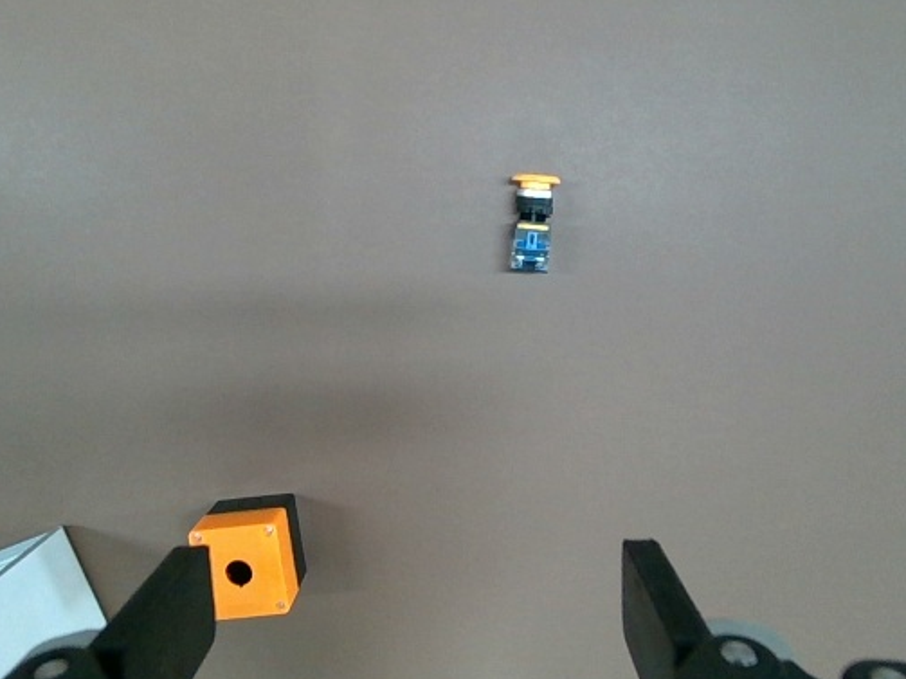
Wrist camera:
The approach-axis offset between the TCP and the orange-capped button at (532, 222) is 39 cm.
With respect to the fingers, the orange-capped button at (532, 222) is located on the right.
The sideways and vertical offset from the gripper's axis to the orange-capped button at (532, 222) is 7 cm right and 8 cm up.
